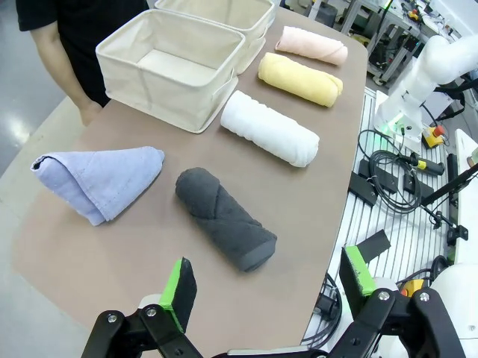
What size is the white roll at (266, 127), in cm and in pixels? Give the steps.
Real size ≈ 21.2 cm
Endpoints: (225, 105), (315, 155)
Size in the image = √((315 − 225)² + (155 − 105)²) = 103 px
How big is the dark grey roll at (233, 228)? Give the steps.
Real size ≈ 20.6 cm
Endpoints: (179, 175), (265, 260)
Size in the image = √((265 − 179)² + (260 − 175)²) = 121 px
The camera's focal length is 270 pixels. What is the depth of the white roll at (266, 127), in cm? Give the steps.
Distance from the camera = focal length × real size / size in the image = 270 × 21.2 / 103 = 55.6 cm
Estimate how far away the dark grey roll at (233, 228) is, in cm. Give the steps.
Distance from the camera = focal length × real size / size in the image = 270 × 20.6 / 121 = 46.0 cm
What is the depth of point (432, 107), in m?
1.855
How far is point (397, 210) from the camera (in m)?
0.733
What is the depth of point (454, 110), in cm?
209.4
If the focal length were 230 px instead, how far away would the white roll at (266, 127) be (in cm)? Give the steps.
Distance from the camera = focal length × real size / size in the image = 230 × 21.2 / 103 = 47.3 cm
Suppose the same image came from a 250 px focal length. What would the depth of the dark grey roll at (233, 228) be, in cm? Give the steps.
Distance from the camera = focal length × real size / size in the image = 250 × 20.6 / 121 = 42.6 cm
